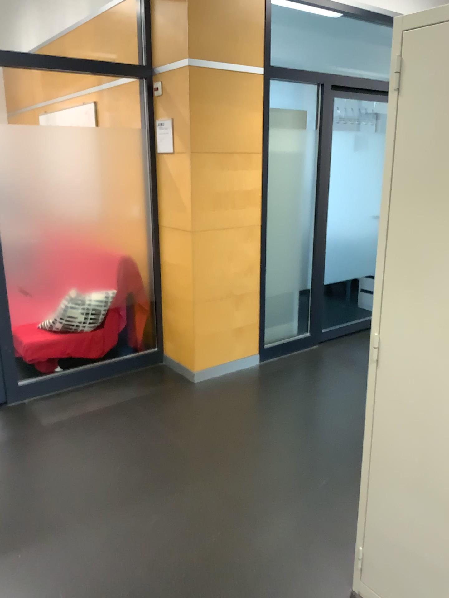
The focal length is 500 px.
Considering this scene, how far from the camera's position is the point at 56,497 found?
2322mm

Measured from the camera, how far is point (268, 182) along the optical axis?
3.68m

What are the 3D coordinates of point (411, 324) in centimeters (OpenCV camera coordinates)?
(54, 9, 146)

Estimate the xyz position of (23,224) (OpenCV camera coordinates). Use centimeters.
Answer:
(-124, -42, 311)

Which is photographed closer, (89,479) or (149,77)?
(89,479)

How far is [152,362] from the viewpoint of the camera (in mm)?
3869

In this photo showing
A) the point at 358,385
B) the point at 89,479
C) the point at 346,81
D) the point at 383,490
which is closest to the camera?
the point at 383,490

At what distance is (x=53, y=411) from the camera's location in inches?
124

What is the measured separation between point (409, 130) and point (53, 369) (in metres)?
2.86

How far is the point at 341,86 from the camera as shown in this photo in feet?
12.6

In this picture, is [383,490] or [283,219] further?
[283,219]

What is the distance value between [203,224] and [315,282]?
121 cm

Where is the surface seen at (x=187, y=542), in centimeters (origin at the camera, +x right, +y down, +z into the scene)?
(-15, 102, 205)

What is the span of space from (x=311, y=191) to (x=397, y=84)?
2566 mm

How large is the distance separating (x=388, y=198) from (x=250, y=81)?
2.22 m

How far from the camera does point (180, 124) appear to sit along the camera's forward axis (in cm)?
325

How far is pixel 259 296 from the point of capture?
3.77 m

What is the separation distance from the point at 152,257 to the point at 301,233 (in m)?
1.21

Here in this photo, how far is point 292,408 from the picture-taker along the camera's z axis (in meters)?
3.15

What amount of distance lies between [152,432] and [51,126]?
6.50ft

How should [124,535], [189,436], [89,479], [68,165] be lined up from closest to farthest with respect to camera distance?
[124,535]
[89,479]
[189,436]
[68,165]

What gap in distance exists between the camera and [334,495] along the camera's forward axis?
2324 millimetres

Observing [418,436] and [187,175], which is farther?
[187,175]
